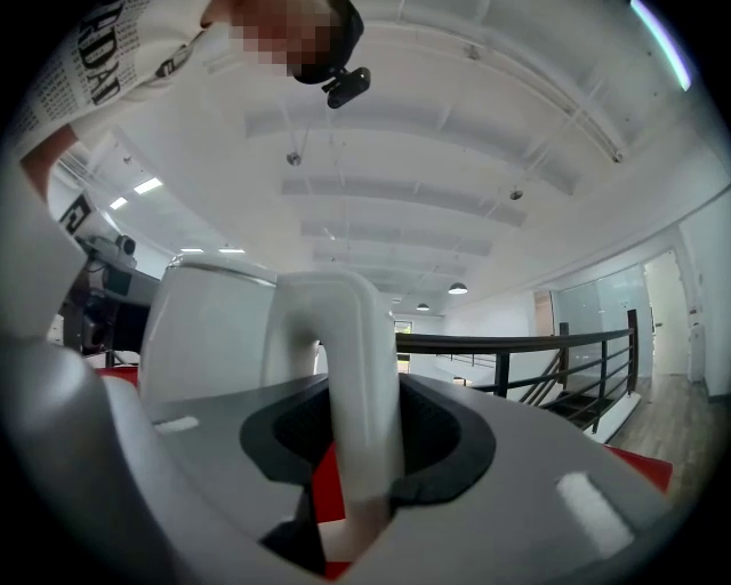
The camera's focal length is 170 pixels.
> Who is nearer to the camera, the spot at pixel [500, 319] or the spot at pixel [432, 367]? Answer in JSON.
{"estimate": "spot at pixel [500, 319]"}
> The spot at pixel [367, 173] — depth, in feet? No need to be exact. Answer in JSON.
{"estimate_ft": 9}
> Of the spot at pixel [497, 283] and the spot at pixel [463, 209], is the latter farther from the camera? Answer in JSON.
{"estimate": false}
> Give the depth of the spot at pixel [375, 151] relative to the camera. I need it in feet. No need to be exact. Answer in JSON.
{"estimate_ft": 7}
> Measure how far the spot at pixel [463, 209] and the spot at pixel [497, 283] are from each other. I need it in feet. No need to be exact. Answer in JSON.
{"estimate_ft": 8}
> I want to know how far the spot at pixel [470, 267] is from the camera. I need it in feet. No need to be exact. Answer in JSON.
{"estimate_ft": 17}
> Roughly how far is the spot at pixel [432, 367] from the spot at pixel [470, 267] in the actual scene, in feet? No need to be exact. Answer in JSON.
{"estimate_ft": 16}
